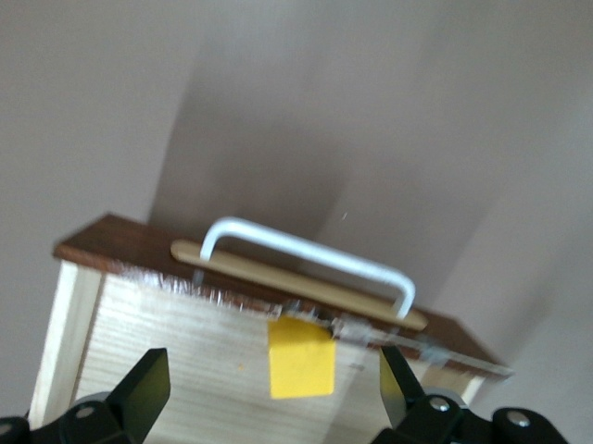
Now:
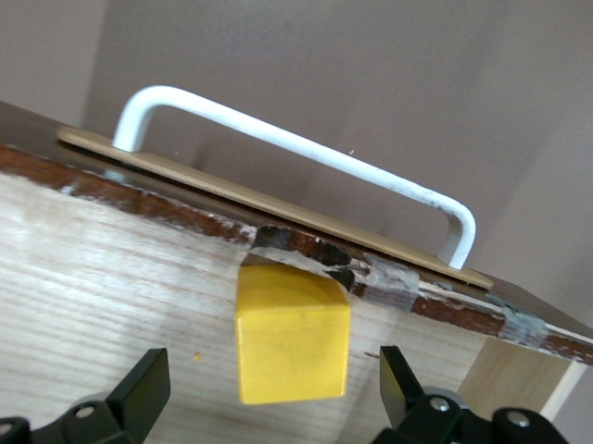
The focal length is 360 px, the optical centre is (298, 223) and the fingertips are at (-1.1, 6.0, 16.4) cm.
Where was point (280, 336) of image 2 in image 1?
[294, 360]
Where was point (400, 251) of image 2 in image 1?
[367, 306]
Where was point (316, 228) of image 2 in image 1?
[314, 299]
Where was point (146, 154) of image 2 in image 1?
[215, 253]
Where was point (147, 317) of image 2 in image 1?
[209, 343]
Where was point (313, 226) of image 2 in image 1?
[313, 296]
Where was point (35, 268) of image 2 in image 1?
[143, 314]
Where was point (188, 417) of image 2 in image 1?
[234, 405]
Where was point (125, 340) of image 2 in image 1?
[195, 357]
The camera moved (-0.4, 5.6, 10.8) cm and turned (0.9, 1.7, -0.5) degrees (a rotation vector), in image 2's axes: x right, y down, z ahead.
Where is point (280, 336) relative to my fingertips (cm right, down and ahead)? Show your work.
In image 1: (294, 360)
Lens distortion: small
With the camera's turn undone = (294, 360) rotated by (-0.9, -1.7, 0.5) degrees = (282, 367)
Shift in y = 367 − 336 = 31 px
Pixels from centre = 367 − 223 = 144 px
Depth = (focal length × move down − pixels from centre × move ahead) ÷ shift = (360 × 5.6 − 144 × 10.8) ÷ 31 = (2016 − 1555.2) ÷ 31 = 460.8 ÷ 31 = 14.9 cm
Right of the camera = (x − centre x) × depth ÷ focal length = (280 − 298) × 14.9 ÷ 360 = -0.7 cm
Down from the camera = (y − centre y) × depth ÷ focal length = (336 − 223) × 14.9 ÷ 360 = 4.7 cm
Offset = (right, down, depth) − fingertips = (-0.7, 4.7, 14.9) − (-1.1, 6.0, 16.4) = (0.4, -1.3, -1.5) cm
Between the fingers? maybe
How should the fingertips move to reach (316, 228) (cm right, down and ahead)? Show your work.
In image 1: (314, 299)
Lens distortion: small
With the camera's turn undone = (314, 299) rotated by (-0.9, -1.7, 0.5) degrees = (303, 305)
Shift in y = 305 − 228 = 77 px
Pixels from centre = 305 − 223 = 82 px
Depth = (focal length × move down − pixels from centre × move ahead) ÷ shift = (360 × 5.6 − 82 × 10.8) ÷ 77 = (2016 − 885.6) ÷ 77 = 1130.4 ÷ 77 = 14.7 cm
Right of the camera = (x − centre x) × depth ÷ focal length = (316 − 298) × 14.7 ÷ 360 = 0.7 cm
Down from the camera = (y − centre y) × depth ÷ focal length = (228 − 223) × 14.7 ÷ 360 = 0.2 cm
Offset = (right, down, depth) − fingertips = (0.7, 0.2, 14.7) − (-1.1, 6.0, 16.4) = (1.8, -5.8, -1.7) cm
Between the fingers? no
